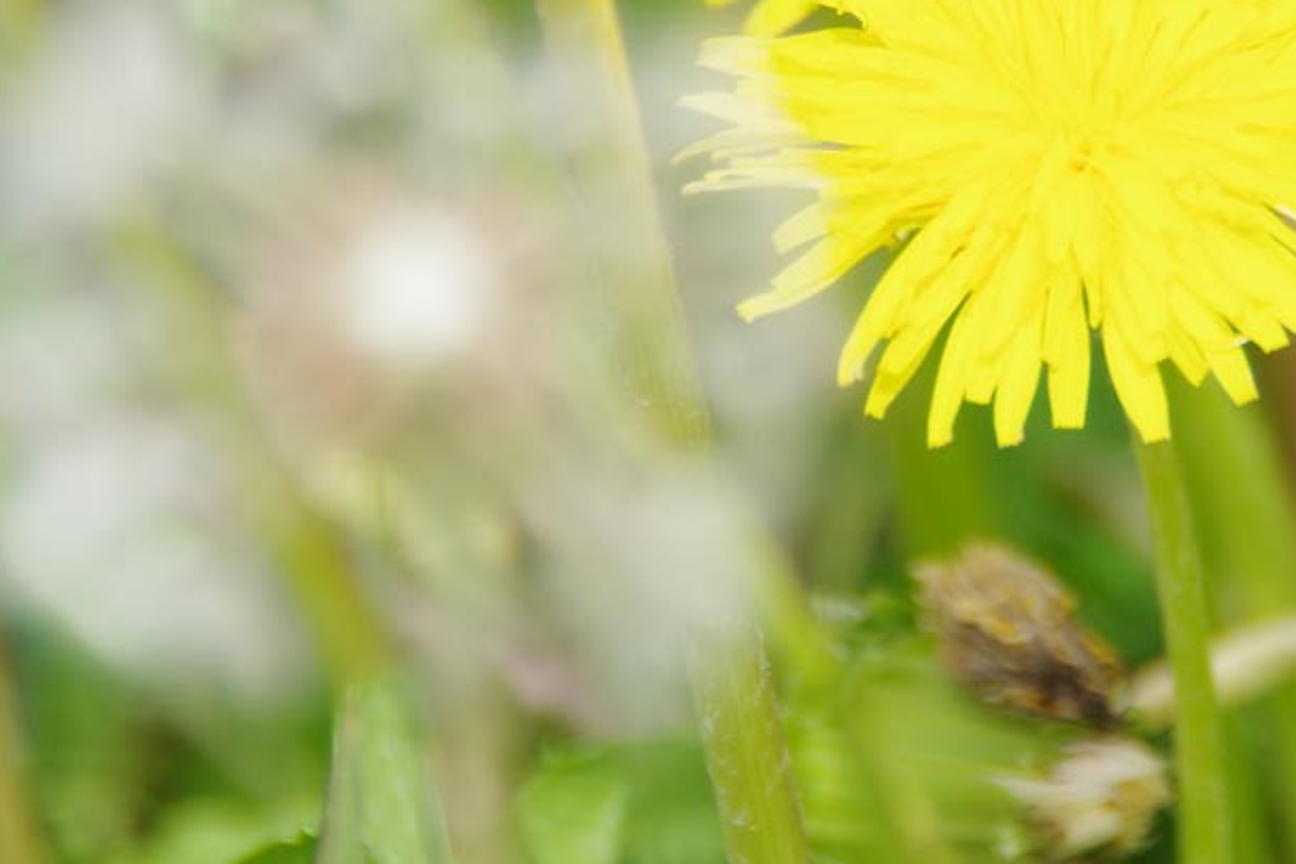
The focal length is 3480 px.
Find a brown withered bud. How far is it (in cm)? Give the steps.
Location: (1016, 635)
Edges: (925, 563), (1118, 720)
Apparent size = sqrt((1118 - 925)**2 + (720 - 563)**2) = 249 px
Actual size ~ 1.5 cm
Depth = focal length * actual size / apparent size = 3480 * 1.5 / 249 = 21.0 cm
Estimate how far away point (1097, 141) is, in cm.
19.1
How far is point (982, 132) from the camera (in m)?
0.190
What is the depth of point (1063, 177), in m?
0.189
